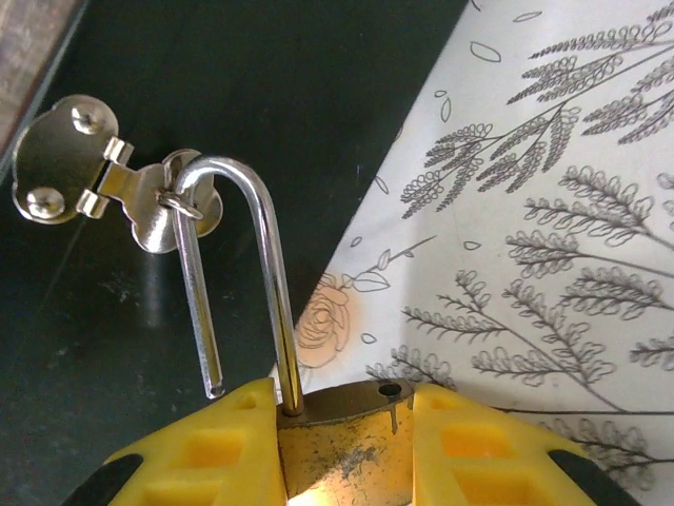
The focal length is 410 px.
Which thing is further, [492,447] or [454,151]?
[454,151]

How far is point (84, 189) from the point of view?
7.7cm

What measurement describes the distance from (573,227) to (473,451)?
54 millimetres

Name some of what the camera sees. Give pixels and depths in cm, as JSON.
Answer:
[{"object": "small brass padlock", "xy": [342, 448], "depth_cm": 7.6}]

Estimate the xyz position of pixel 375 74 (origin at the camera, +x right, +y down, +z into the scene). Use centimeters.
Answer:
(1.0, -5.0, 11.6)

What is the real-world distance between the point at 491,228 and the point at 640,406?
0.05 meters

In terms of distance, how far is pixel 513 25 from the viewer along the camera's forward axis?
0.12 meters

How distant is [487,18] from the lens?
0.12 meters

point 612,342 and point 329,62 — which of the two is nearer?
point 612,342

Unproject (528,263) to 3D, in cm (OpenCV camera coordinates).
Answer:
(4.4, 0.2, 9.6)

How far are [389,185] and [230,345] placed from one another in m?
0.07

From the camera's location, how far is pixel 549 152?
10.0cm

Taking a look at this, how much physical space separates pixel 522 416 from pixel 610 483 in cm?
3.2

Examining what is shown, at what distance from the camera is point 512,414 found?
8.9 centimetres

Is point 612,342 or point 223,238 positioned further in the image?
point 223,238

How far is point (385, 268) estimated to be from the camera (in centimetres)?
11.8

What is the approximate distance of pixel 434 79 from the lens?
0.13m

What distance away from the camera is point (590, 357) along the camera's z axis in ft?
0.27
